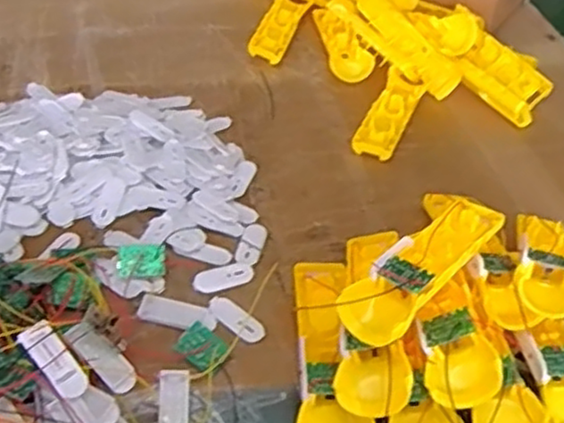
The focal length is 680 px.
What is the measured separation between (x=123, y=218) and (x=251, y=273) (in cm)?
12.3

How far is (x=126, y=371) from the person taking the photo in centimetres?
48.1

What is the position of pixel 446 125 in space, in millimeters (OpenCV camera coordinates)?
(184, -96, 753)

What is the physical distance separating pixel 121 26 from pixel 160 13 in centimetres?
6.0

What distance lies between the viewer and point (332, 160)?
0.695m

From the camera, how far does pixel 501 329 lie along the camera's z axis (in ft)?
1.691

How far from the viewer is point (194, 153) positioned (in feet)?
2.163

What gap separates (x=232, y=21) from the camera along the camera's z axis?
2.957 feet

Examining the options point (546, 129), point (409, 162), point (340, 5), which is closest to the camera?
point (409, 162)

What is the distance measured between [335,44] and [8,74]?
0.384 metres

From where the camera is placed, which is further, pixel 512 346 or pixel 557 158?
pixel 557 158

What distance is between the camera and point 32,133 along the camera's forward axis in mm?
630

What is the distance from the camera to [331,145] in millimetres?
714

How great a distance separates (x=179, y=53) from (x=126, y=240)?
337 millimetres

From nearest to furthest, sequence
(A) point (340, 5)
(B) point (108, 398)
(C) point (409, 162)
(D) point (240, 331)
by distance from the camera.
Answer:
(B) point (108, 398) < (D) point (240, 331) < (C) point (409, 162) < (A) point (340, 5)

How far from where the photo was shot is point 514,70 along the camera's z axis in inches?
31.47

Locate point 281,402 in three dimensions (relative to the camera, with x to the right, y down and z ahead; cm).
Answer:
(0.0, 13.9, 49.5)

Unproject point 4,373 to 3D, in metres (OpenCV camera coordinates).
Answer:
(-0.178, 0.104, 0.444)

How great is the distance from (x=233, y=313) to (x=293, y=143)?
0.235m

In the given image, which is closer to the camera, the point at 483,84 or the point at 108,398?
the point at 108,398

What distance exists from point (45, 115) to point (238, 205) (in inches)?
8.08

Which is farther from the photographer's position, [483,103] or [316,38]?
[316,38]

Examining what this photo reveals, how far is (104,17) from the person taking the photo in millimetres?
896
